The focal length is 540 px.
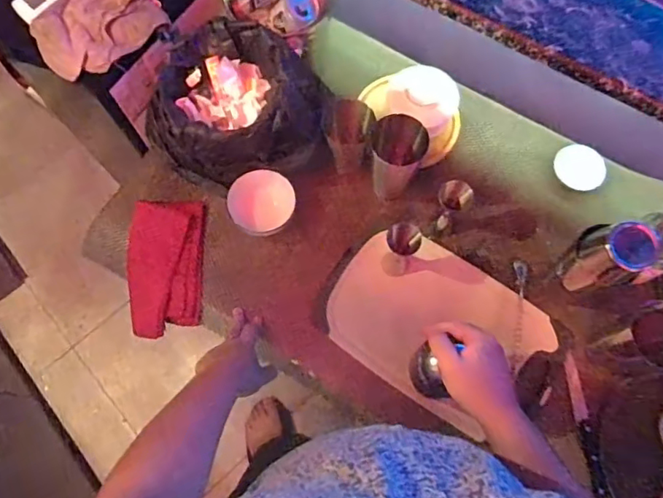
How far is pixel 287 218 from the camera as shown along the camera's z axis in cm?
94.6

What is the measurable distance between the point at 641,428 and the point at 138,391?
137.3 centimetres

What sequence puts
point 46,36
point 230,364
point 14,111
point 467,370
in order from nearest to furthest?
point 467,370, point 230,364, point 46,36, point 14,111

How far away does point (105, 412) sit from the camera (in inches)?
66.66

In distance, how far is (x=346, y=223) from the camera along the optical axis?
975 mm

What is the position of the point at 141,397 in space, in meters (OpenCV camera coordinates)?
(-0.584, 0.456, 1.692)

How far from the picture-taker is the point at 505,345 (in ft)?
2.949

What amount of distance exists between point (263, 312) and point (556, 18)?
637 millimetres

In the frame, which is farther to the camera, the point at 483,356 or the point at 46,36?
the point at 46,36

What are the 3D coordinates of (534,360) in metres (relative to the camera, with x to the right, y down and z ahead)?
(0.331, 0.180, 0.894)

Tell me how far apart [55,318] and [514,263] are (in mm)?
1489

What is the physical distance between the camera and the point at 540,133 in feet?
3.324

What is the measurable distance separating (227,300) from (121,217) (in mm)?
269

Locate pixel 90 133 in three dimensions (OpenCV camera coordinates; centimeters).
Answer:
(-57.1, -27.4, 127.1)

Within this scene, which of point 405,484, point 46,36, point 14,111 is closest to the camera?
point 405,484

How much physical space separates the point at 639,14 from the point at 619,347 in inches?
20.17

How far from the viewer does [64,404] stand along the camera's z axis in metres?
1.710

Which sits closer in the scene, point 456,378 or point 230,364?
point 456,378

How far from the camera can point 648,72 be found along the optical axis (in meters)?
0.741

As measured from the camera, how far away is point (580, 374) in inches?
35.16

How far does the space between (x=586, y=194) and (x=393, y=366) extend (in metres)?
0.462

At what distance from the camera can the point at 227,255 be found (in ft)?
3.110

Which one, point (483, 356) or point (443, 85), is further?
point (443, 85)
